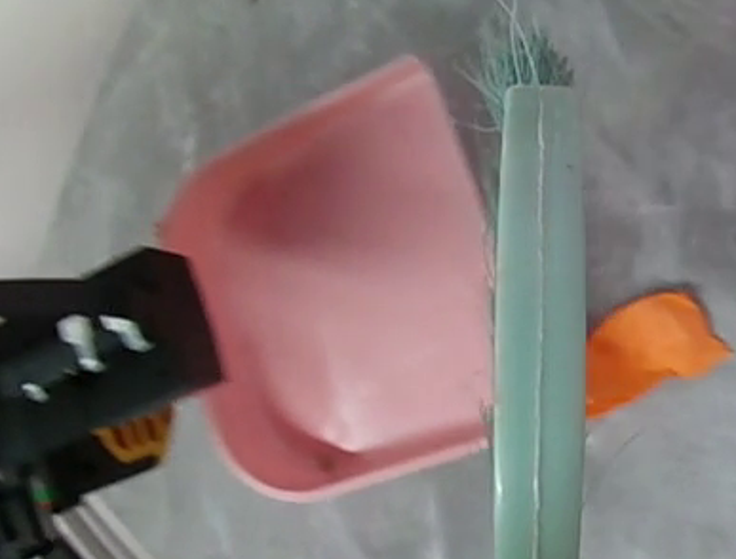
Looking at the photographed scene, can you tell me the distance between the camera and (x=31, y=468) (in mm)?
254

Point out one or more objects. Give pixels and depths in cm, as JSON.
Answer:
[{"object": "orange paper scrap", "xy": [653, 345], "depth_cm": 29.8}]

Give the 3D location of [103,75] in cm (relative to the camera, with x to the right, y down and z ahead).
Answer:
(-23.0, -17.3, 63.5)

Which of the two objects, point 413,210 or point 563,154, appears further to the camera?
point 413,210

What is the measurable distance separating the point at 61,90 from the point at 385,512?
0.508m

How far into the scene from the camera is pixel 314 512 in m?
0.400

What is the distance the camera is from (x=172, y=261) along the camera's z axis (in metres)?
0.232

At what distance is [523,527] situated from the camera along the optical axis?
7.8 cm

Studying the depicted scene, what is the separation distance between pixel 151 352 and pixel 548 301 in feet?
0.524

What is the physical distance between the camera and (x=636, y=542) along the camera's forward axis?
0.293 meters

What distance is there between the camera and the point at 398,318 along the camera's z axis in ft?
1.033

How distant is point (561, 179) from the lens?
0.085 metres

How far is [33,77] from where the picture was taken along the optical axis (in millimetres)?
655

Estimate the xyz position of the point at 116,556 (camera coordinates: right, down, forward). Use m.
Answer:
(-0.181, 0.183, 0.511)

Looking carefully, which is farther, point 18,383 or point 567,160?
point 18,383

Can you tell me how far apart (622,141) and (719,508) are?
158 millimetres

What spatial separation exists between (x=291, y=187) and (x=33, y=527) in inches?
6.67

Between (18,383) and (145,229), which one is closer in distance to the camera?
(18,383)
